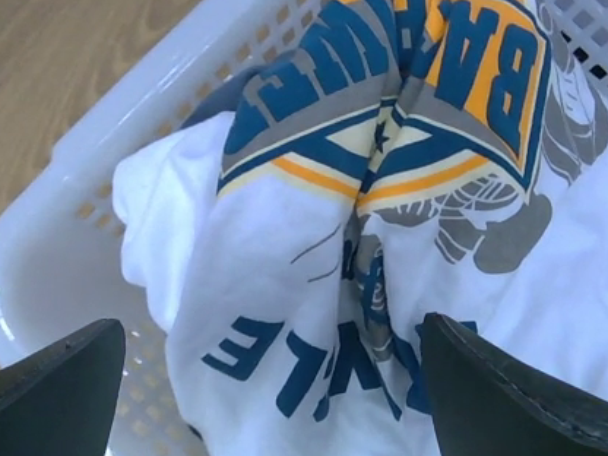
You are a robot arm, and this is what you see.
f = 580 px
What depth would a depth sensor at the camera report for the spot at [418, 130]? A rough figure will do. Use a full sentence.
The z-distance from the camera to the spot at [418, 130] is 16 centimetres.

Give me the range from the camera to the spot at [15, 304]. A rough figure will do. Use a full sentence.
Measured from the camera, the spot at [15, 304] is 19 centimetres away.

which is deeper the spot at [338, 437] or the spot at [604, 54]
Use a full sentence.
Between the spot at [338, 437] and the spot at [604, 54], the greater distance from the camera belongs to the spot at [604, 54].

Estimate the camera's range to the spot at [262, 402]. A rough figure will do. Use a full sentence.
The image puts the spot at [262, 402] at a depth of 17 centimetres.

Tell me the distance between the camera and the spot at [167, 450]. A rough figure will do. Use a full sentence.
Looking through the camera, the spot at [167, 450] is about 20 centimetres away.

